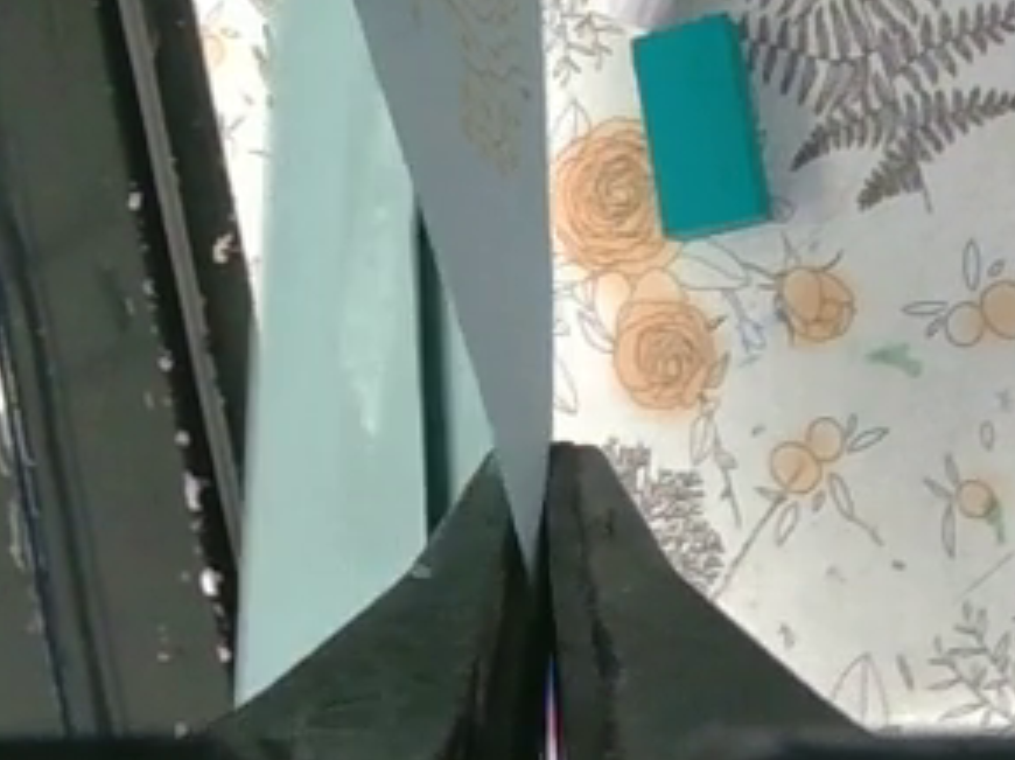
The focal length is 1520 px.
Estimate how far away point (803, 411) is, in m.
0.36
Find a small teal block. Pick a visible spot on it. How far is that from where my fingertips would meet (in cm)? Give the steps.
Where the fingertips would meet: at (548, 480), depth ≈ 14.9 cm
Small teal block: at (691, 57), depth ≈ 36.3 cm
Ahead = object depth − fingertip depth = 36.3 − 14.9 = 21.4 cm
Right of the fingertips ≈ 3.3 cm
Down from the fingertips ≈ -7.5 cm
Straight-line distance = √(ahead² + right² + down²) = √(21.4² + 3.3² + (-7.5)²) = 22.9 cm
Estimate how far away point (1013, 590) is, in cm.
33.5
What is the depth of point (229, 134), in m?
0.43
